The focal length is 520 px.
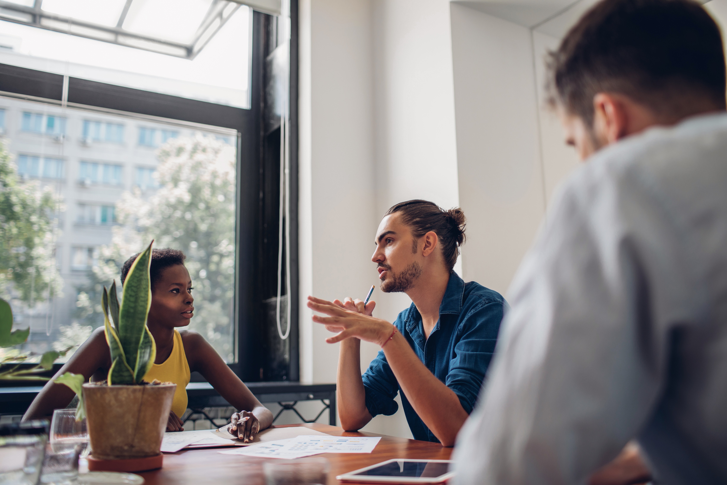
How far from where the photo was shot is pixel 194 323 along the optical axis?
8.24 feet

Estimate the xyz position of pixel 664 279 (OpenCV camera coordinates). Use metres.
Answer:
(0.19, 0.02, 0.33)

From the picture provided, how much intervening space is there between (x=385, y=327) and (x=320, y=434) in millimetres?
336

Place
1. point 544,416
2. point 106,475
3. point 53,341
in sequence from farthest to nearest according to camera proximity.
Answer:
point 53,341 > point 106,475 > point 544,416

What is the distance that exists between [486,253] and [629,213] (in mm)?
1847

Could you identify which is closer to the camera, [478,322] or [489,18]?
[478,322]

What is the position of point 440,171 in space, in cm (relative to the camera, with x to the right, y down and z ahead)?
(33, -30, 225)

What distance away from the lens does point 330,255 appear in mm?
2508

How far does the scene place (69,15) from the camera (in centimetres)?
235

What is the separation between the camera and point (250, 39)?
2.85 meters

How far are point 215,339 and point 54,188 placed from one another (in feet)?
3.21

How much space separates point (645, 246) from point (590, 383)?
0.09 m

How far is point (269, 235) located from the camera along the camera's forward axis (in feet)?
8.85

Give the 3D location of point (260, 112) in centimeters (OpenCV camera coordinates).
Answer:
(-56, -70, 282)

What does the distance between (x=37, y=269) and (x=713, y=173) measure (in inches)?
93.7

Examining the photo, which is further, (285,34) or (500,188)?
(285,34)

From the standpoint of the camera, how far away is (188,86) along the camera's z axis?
8.65ft

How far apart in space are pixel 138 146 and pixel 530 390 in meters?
2.49

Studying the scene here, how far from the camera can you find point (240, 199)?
8.84 feet

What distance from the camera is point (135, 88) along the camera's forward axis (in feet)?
8.15

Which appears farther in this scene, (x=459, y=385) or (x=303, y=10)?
(x=303, y=10)

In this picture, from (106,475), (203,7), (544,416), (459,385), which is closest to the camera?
(544,416)

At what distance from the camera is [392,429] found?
238 centimetres
